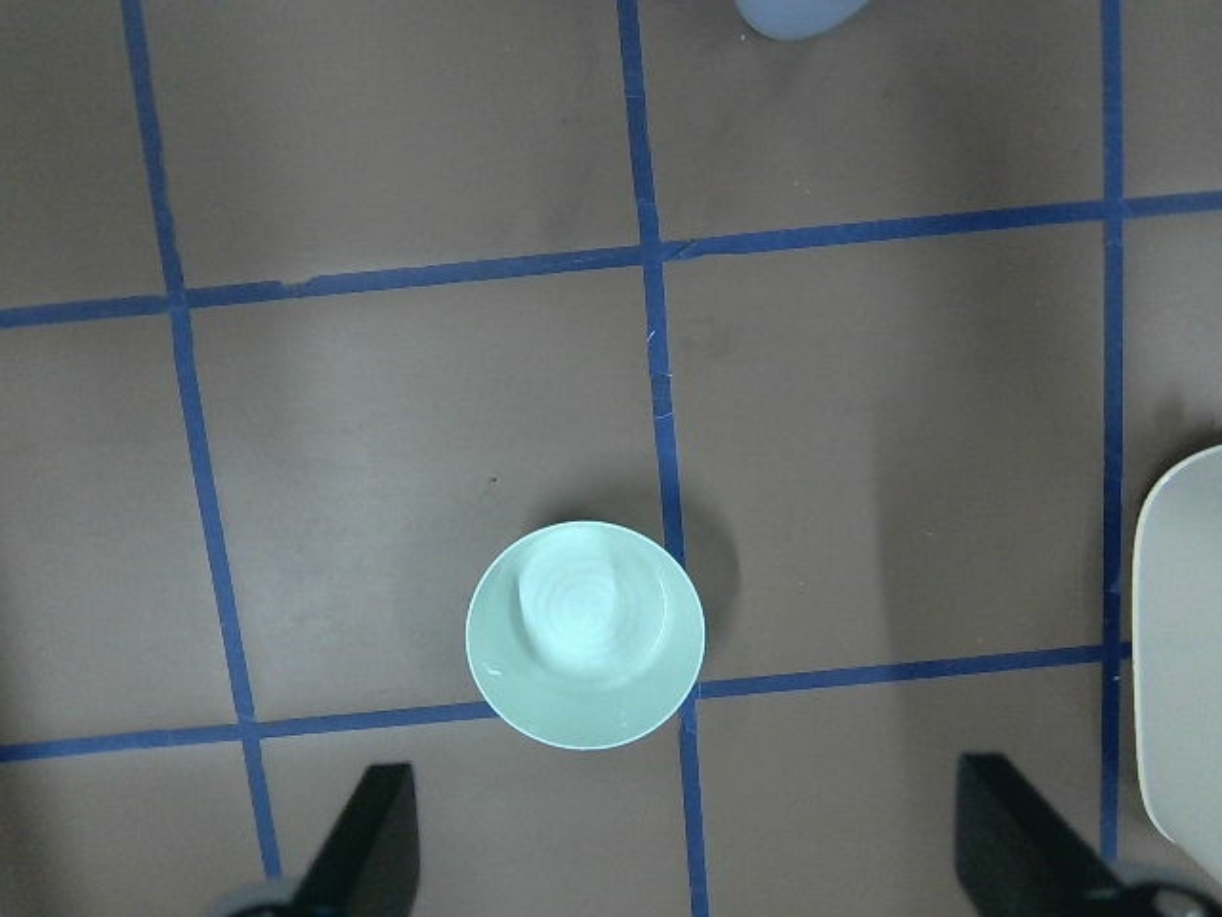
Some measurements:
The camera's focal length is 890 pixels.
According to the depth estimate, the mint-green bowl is 48.3 centimeters from the camera.
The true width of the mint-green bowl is 12.1 centimeters.
